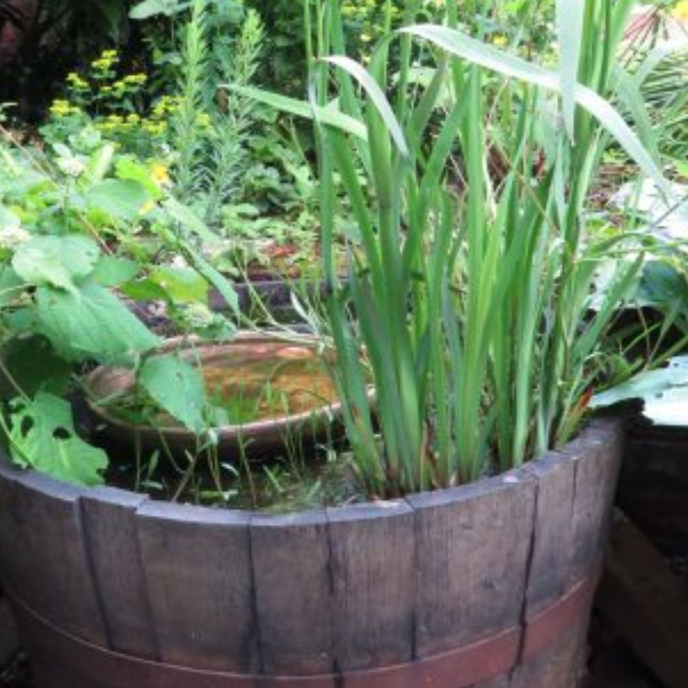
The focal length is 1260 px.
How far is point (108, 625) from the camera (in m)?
1.330
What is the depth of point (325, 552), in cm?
124.2
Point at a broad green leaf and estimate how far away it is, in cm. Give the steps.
Pixel: (545, 83)
Opposite edges: (403, 26), (668, 186)
Span in pixels = sqrt((668 - 403)^2 + (186 - 26)^2) = 310 px
Real span: about 28.0 cm
Distance = focal length * real span / span in pixels = 1260 * 28.0 / 310 = 113.8 cm
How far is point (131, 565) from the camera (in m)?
1.283
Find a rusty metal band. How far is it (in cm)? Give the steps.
Pixel: (302, 684)
Opposite edges: (37, 661), (586, 611)
Span in pixels = sqrt((586 - 37)^2 + (661 - 611)^2) = 551 px
Real span: about 57.0 cm
Distance = focal length * real span / span in pixels = 1260 * 57.0 / 551 = 130.3 cm
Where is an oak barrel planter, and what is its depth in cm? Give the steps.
Pixel: (312, 661)
Opposite edges: (37, 666), (581, 652)
Span in pixels = sqrt((581 - 37)^2 + (666 - 652)^2) = 544 px
Real span: about 57.4 cm
Distance = focal length * real span / span in pixels = 1260 * 57.4 / 544 = 132.9 cm
